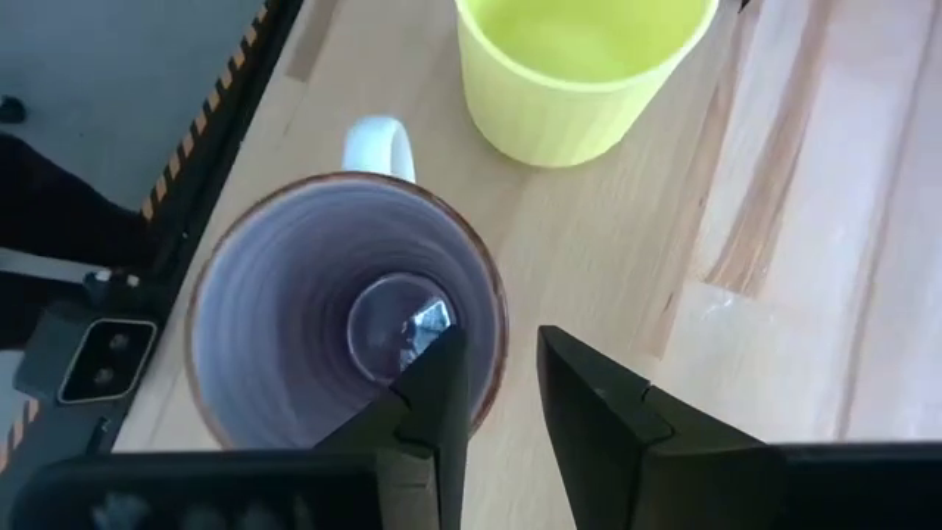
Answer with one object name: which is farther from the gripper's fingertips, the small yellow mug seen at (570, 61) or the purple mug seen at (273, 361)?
small yellow mug
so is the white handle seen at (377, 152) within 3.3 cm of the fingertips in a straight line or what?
Nope
